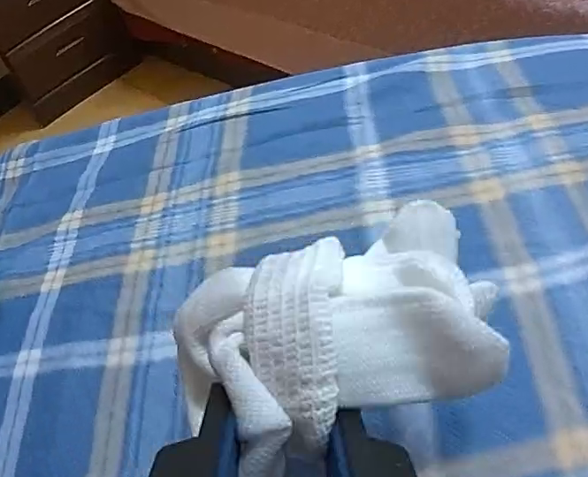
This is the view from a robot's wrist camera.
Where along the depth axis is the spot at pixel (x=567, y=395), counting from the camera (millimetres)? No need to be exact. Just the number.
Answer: 147
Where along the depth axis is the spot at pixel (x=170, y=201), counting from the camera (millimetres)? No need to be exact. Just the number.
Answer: 257
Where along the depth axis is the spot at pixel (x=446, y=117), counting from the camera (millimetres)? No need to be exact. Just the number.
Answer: 251
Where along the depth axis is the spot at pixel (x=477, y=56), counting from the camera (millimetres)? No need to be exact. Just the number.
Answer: 283
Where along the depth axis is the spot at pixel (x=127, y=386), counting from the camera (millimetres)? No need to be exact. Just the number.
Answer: 189
